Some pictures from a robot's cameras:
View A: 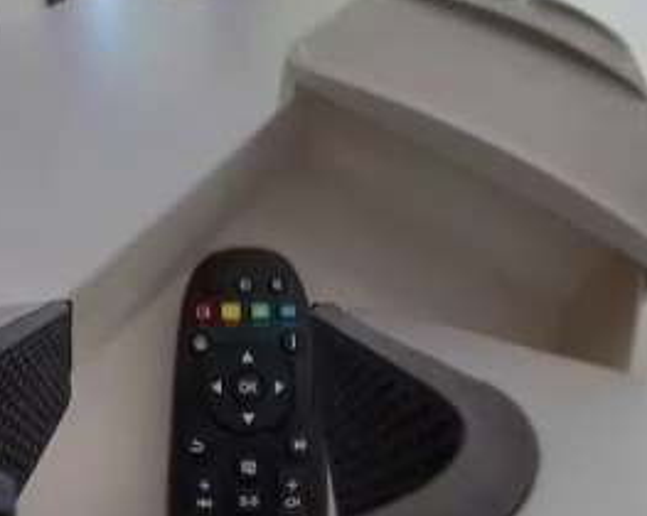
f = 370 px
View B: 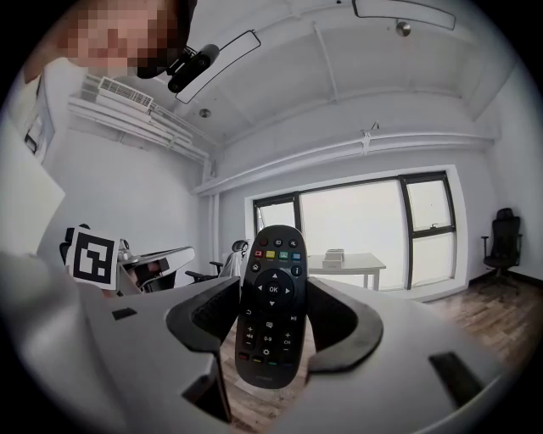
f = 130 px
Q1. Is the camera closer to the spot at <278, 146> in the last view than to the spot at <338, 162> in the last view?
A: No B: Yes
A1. A: No

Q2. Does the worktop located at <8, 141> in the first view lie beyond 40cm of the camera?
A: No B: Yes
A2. A: No

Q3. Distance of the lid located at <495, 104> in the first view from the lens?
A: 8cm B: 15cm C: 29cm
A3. B: 15cm

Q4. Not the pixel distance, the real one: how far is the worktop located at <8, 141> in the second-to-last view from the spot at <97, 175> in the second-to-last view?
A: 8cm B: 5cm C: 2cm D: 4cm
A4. A: 8cm

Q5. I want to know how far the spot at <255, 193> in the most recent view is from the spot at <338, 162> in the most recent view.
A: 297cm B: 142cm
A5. B: 142cm

